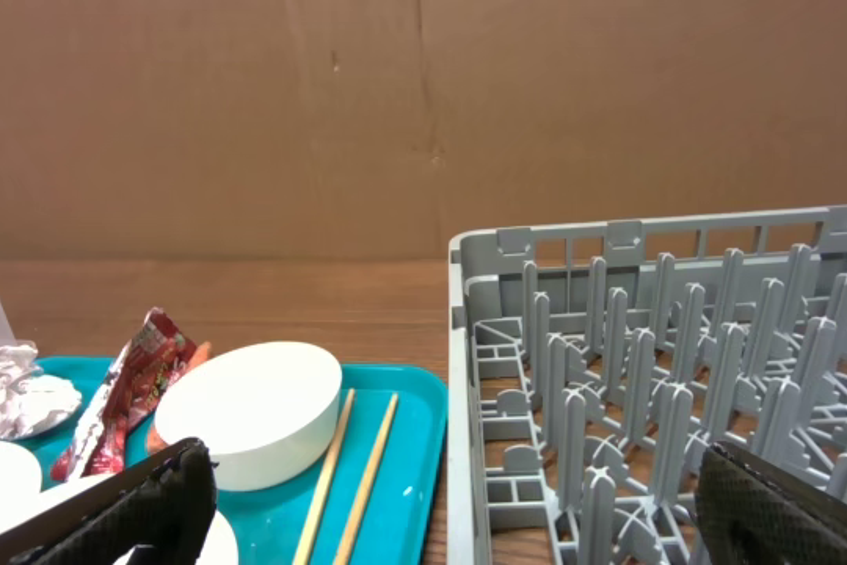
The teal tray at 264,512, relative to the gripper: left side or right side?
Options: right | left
left
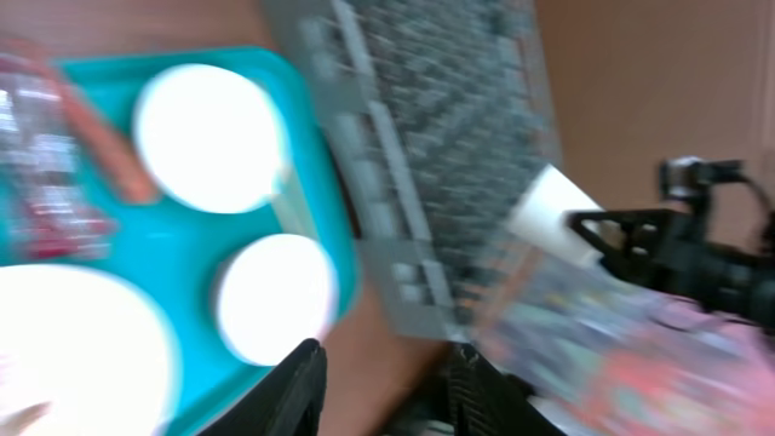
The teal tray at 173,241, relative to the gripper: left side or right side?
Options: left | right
left
